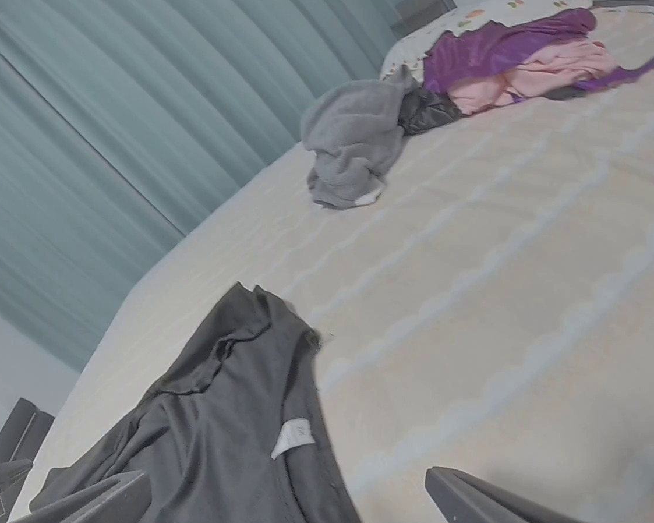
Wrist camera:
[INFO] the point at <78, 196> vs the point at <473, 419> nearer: point at <473, 419>
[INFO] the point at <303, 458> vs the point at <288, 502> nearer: point at <288, 502>
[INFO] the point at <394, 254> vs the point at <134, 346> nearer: point at <394, 254>
